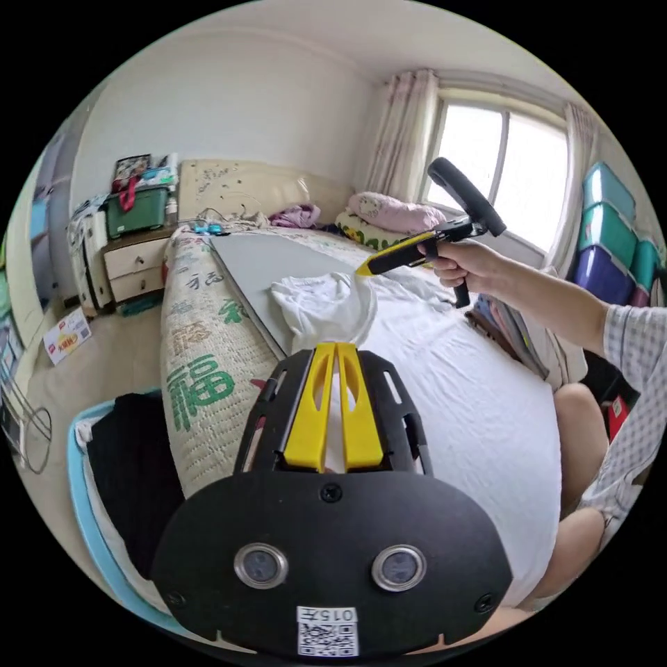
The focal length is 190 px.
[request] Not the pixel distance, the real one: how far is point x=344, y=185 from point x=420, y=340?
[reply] Around 2.561 metres, point to point.
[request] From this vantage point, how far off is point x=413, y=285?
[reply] Looks like 0.687 metres.
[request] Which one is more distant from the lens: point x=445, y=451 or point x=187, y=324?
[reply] Point x=187, y=324 is more distant.
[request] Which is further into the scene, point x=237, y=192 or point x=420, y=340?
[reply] The farther one is point x=237, y=192.
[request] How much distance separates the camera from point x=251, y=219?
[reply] It's roughly 1.328 metres from the lens.
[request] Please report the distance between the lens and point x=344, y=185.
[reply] It's 2.025 metres away.
